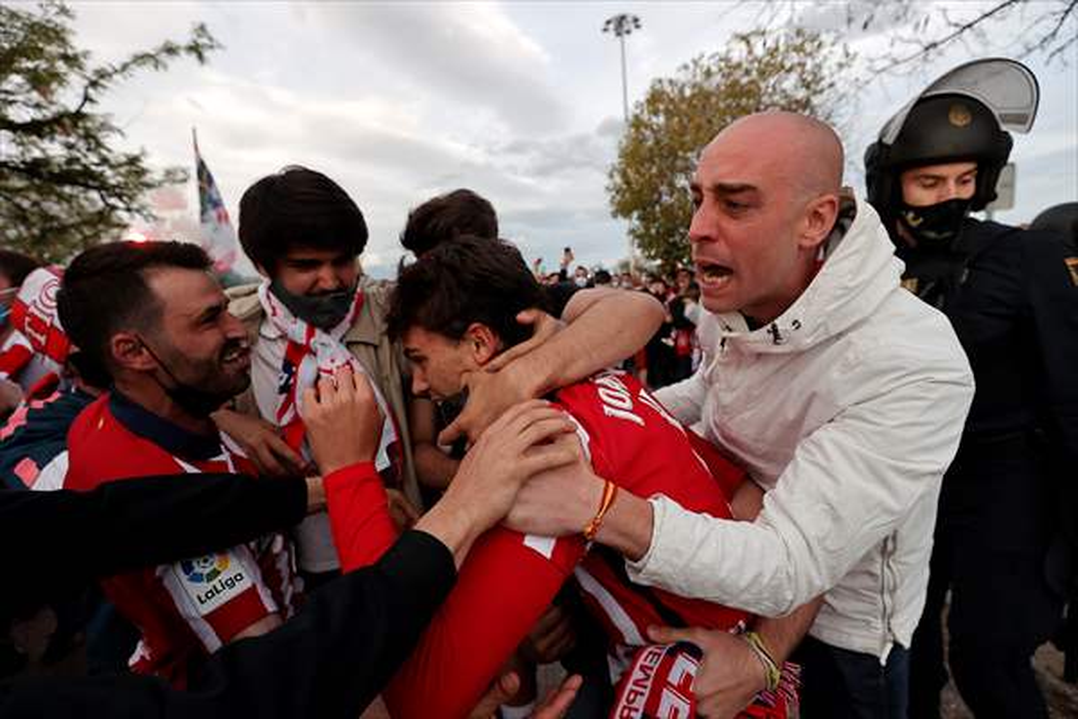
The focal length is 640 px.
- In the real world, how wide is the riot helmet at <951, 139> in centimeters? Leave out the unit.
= 23.7
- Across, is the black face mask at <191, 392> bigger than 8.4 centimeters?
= yes
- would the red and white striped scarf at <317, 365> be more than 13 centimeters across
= yes
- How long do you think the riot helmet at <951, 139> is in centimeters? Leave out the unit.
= 41.8
